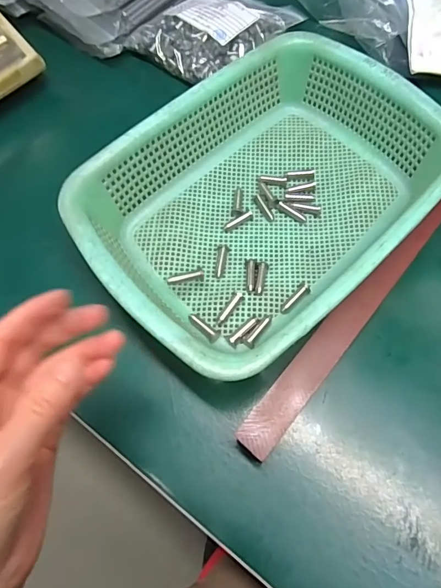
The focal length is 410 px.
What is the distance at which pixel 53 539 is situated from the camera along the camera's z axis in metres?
0.908

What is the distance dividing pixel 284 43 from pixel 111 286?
277mm

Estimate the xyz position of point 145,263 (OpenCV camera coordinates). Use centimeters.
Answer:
(-6.6, -2.9, 36.8)

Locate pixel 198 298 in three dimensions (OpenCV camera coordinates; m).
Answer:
(-0.018, 0.003, 0.357)

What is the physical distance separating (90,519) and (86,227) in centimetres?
84.3

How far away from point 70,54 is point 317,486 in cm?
52.2

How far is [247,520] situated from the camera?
0.298 metres

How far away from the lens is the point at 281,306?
0.343 meters

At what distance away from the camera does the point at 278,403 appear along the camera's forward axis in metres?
0.289

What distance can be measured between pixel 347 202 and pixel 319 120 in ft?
0.324

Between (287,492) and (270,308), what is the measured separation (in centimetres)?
13.6

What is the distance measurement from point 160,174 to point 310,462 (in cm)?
27.5

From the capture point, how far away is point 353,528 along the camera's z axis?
29.2cm

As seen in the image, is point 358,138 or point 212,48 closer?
point 358,138

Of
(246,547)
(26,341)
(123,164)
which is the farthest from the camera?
(123,164)

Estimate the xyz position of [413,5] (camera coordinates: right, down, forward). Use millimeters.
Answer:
(204, -306, 386)

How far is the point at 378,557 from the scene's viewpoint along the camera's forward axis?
11.11 inches

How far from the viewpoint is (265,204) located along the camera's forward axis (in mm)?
385

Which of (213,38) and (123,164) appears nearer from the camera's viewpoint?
(123,164)

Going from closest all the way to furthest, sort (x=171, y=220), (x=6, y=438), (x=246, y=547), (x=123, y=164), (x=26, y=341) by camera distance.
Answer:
(x=6, y=438)
(x=26, y=341)
(x=246, y=547)
(x=123, y=164)
(x=171, y=220)

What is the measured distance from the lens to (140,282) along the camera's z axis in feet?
1.155

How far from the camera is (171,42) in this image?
1.472 ft
